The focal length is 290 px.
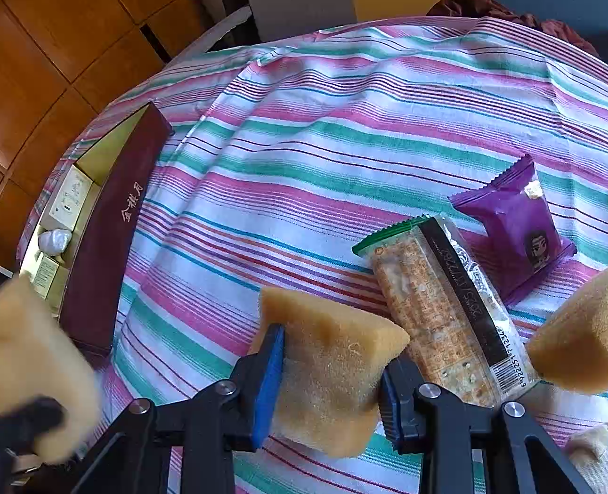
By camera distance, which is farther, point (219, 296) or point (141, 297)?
point (141, 297)

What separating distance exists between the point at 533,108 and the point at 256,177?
0.781ft

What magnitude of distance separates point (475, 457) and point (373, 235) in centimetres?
12.7

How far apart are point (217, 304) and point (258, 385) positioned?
10.3cm

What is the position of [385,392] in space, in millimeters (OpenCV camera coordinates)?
(25, 46, 81)

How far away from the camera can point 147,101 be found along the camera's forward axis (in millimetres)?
458

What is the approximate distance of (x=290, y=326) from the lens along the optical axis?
0.11 metres

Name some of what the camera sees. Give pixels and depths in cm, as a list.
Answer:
- cracker pack [446,305]: 11.5 cm
- purple snack packet [512,235]: 11.0 cm
- dark red box wall [107,235]: 20.7 cm
- striped tablecloth [328,141]: 20.7 cm

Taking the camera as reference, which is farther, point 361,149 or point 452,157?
point 361,149

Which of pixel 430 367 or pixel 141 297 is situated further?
pixel 141 297

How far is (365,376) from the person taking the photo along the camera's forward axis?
3.42 inches

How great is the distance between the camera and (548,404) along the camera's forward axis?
87 mm

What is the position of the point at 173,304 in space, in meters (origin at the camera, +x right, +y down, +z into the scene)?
(-0.091, 0.039, 0.183)

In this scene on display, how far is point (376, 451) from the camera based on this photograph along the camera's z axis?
0.356ft

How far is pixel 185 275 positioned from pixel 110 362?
10.9 centimetres

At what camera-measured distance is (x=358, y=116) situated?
0.682 feet

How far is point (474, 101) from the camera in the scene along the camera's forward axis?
18.5 centimetres

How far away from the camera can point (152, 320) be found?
0.18 m
